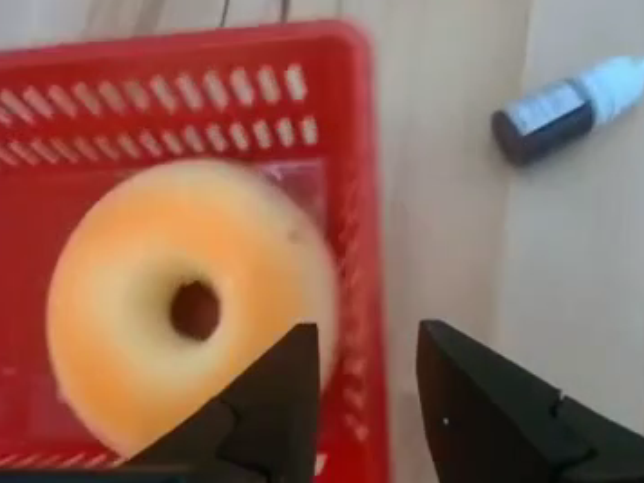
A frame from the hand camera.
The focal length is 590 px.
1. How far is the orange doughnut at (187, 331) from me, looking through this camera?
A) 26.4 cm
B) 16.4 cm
B
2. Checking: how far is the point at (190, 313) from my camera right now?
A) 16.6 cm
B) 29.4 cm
A
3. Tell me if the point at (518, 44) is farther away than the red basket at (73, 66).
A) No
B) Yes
B
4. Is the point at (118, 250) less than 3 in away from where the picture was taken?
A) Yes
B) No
B
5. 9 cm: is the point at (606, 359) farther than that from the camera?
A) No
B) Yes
B
